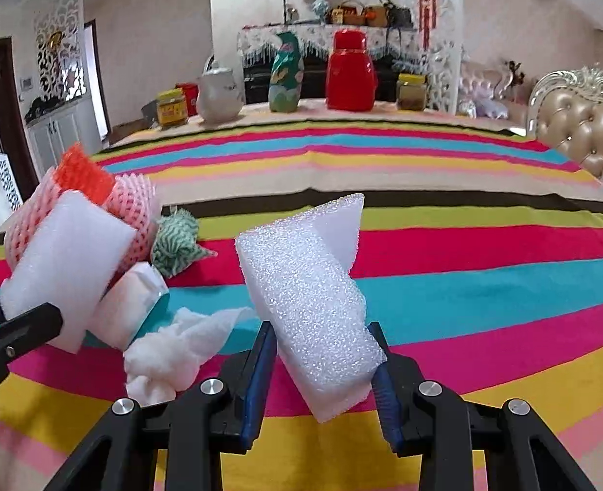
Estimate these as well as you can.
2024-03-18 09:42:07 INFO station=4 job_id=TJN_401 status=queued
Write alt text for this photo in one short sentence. A robotic gripper works over a colourful striped tablecloth strewn with packing scraps in a living space.
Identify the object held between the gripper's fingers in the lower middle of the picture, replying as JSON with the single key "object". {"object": "piece of white foam"}
What depth would a depth sensor at the camera report for the crumpled white tissue at [176, 350] in centimeters? A rough figure will do. Say it as you would aloud. fifteen centimetres
If you stretched a string from the crumpled white tissue at [176, 350] straight to the point at [137, 305], how long would it be in centimeters? A rough figure will do. Say it as you would aloud. seven centimetres
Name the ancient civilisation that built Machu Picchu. The Inca
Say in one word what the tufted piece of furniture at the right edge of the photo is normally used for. Sitting
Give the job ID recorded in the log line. The job ID is TJN_401.
